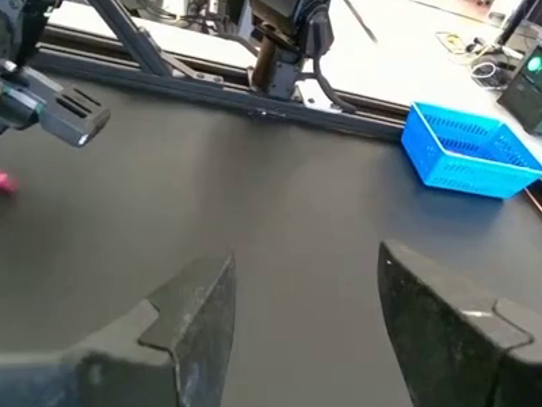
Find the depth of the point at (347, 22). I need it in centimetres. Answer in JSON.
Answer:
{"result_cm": 352.8}
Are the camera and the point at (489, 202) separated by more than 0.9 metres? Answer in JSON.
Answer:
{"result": false}
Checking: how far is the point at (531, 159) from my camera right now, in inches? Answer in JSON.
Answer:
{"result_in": 21.6}
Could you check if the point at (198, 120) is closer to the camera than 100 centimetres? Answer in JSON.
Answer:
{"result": true}
